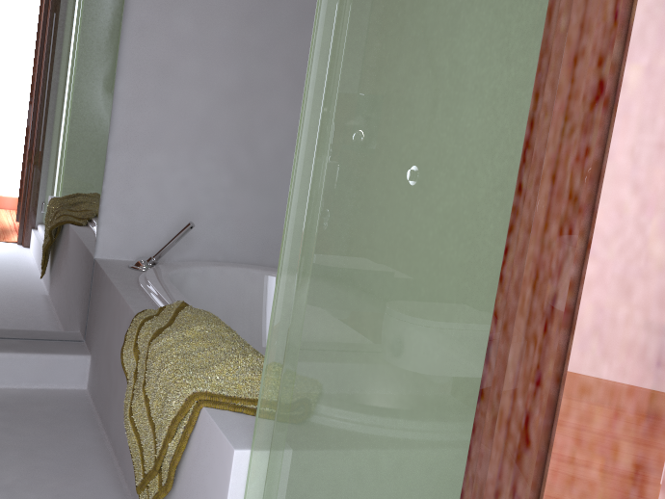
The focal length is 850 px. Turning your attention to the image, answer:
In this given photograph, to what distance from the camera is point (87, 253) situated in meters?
3.17

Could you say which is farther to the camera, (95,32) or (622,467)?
(95,32)

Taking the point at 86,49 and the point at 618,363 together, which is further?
the point at 86,49

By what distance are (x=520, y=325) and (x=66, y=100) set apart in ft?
8.51

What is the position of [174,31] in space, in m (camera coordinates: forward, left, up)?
(3.16, 0.59, 0.82)

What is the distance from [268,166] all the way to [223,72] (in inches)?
16.3

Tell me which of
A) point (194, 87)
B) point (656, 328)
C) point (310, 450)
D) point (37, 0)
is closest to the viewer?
point (656, 328)

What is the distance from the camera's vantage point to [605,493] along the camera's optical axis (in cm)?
66

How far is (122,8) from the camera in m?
3.04

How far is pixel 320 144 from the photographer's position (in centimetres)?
152

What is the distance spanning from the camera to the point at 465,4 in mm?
1127

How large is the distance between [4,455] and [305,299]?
139 centimetres

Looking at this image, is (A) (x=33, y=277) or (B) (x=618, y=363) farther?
(A) (x=33, y=277)

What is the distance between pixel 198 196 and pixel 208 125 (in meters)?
0.28

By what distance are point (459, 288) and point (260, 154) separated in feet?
7.81

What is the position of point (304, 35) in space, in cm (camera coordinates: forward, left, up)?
(337, 11, 85)

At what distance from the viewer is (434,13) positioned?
1.20 m

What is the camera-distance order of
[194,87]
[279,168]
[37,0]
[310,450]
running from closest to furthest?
[310,450] → [37,0] → [194,87] → [279,168]

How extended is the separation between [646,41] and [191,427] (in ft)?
4.68

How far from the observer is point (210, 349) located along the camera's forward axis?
2057 mm

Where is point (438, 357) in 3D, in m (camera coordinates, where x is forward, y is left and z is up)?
(1.12, -0.14, -0.14)

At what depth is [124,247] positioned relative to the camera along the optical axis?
128 inches

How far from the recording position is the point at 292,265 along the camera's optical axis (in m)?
1.57
